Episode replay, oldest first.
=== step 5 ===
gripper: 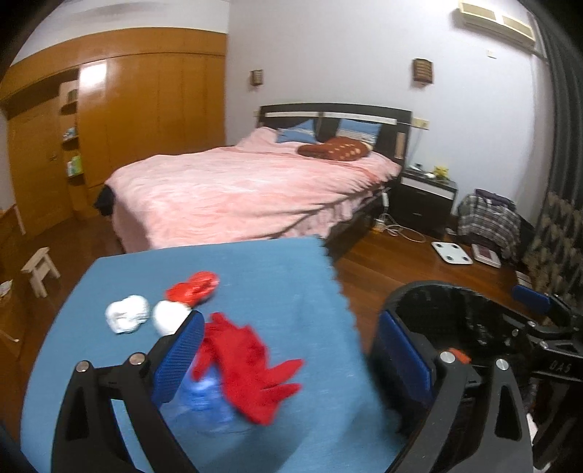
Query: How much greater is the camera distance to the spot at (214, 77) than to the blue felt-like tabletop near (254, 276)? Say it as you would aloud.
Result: Two hundred fifteen centimetres
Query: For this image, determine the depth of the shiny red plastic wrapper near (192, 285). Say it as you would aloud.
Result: Thirty-two centimetres
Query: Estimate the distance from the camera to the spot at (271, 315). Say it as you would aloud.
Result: Thirty-three centimetres
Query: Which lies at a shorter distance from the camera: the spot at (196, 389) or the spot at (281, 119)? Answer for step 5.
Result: The spot at (196, 389)
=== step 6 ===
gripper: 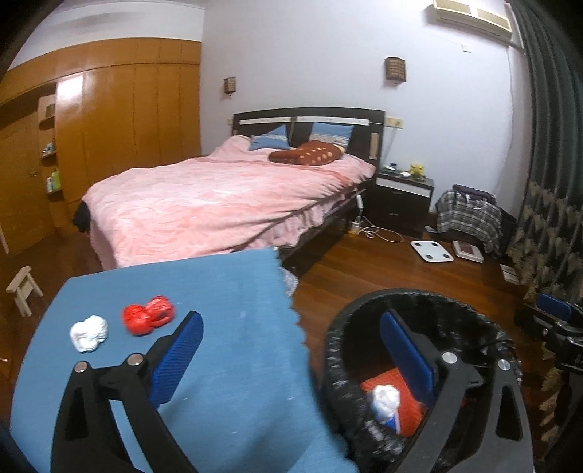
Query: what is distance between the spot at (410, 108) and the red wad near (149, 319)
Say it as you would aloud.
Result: Two hundred twenty-five centimetres
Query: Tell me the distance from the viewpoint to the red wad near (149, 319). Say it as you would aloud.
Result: Twenty-nine centimetres
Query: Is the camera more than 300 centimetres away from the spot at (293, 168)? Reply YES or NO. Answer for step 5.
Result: NO
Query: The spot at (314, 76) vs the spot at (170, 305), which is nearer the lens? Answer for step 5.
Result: The spot at (170, 305)
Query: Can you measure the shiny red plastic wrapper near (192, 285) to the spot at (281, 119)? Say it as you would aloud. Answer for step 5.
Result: Two hundred sixty-five centimetres
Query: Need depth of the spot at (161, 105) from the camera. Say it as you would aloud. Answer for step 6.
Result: Two hundred twenty-nine centimetres
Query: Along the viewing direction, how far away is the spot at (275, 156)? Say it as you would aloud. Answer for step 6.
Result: One hundred sixty-three centimetres
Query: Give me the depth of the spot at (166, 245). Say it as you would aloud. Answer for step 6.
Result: Fifty-eight centimetres
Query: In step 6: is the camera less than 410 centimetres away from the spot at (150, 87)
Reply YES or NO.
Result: YES
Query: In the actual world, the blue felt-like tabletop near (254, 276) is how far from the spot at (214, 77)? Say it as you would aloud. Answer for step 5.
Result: Three hundred sixty-three centimetres
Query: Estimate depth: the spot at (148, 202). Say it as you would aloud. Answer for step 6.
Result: Sixty-seven centimetres
